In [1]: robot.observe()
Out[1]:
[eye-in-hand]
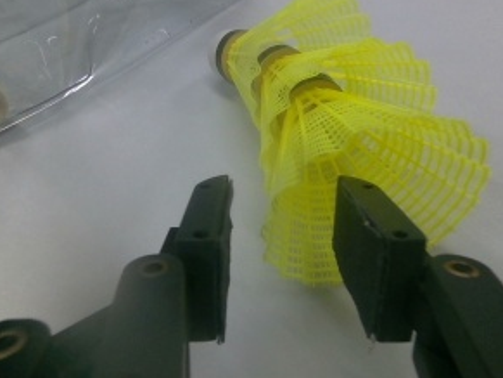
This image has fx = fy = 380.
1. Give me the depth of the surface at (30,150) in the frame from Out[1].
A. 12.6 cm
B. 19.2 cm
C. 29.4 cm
B
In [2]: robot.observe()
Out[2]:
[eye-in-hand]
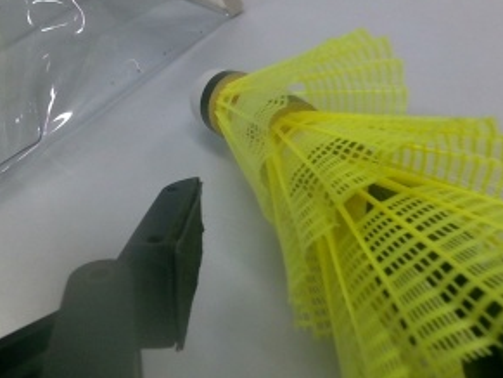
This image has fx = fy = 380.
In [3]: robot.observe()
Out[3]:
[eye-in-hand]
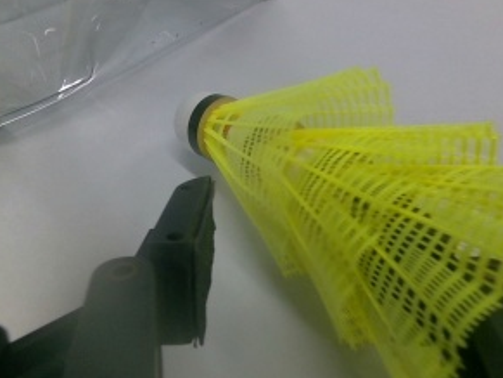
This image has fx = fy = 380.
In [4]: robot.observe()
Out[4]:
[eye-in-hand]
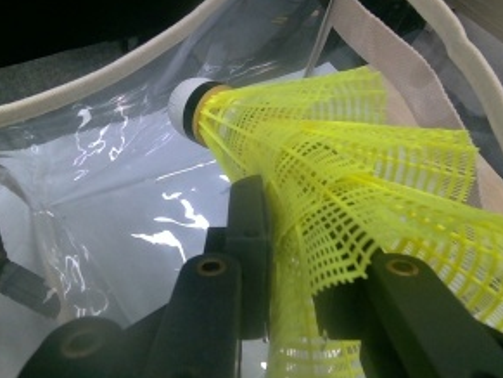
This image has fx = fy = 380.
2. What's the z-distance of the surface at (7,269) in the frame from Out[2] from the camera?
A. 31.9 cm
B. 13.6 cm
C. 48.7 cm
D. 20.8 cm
B
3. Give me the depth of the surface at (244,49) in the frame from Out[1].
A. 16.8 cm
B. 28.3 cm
A
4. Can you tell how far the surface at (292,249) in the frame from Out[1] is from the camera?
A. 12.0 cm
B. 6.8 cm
A
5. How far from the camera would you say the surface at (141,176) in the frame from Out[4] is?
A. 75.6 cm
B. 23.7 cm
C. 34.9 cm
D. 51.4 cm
C
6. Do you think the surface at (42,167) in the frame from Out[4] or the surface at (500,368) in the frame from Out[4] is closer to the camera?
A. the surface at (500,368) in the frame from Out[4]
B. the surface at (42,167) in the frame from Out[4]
A
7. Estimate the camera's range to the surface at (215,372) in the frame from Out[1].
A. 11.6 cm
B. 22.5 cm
A
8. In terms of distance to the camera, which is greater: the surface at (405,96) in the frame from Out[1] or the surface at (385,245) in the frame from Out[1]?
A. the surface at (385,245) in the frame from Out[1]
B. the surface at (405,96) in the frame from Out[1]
B
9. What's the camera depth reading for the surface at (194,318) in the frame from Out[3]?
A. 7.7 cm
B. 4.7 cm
A
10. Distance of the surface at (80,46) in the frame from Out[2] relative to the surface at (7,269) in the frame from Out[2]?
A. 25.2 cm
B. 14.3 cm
B
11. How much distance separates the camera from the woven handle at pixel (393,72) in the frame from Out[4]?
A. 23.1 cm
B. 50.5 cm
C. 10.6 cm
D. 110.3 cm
A
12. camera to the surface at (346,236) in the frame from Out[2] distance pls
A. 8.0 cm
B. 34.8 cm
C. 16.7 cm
A
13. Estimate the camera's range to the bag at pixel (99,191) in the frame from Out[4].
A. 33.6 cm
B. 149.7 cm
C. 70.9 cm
A
